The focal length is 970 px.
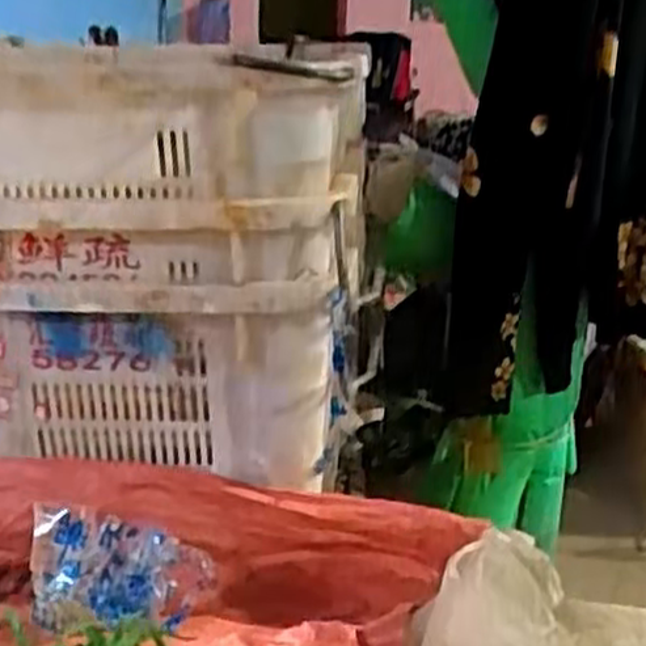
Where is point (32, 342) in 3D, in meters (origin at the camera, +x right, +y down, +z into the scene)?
(-0.274, 0.019, 0.914)

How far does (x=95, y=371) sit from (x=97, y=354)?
2.2 centimetres

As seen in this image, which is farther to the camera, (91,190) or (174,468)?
(174,468)

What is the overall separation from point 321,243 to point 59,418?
31.2cm

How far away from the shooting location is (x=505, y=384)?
123.0 centimetres

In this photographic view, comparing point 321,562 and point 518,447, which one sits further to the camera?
point 518,447

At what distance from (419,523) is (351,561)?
85mm

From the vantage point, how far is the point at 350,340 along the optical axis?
34.80 inches

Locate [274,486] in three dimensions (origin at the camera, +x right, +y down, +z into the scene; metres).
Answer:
(-0.048, 0.162, 0.951)

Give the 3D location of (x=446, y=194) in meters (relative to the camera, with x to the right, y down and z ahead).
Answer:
(0.155, -0.160, 1.238)

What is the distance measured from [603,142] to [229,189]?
498 mm

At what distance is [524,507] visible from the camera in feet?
4.404

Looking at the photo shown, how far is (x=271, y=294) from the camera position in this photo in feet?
2.932

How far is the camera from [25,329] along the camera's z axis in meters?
0.904

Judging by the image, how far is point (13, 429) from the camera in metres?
0.946

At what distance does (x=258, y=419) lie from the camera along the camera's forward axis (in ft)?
3.083

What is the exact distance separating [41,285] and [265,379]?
0.224 meters

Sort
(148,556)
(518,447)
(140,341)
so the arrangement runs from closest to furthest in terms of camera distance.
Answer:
(148,556) < (140,341) < (518,447)

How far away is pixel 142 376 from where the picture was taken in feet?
3.068

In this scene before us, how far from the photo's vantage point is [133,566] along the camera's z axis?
0.827 metres

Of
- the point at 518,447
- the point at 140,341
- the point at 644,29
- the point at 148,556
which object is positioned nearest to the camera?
the point at 148,556

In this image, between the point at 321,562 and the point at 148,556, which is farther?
the point at 321,562

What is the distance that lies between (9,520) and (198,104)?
1.441ft
